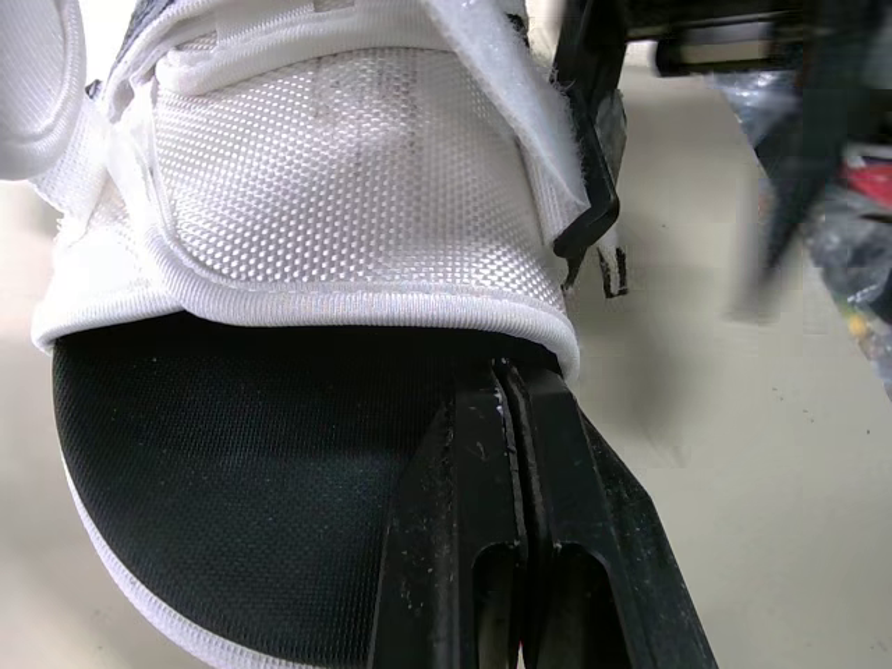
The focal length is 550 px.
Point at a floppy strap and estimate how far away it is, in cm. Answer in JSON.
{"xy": [349, 180], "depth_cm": 8.7}
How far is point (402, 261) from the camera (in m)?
0.082
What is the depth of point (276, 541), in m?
0.085
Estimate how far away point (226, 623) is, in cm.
7.7
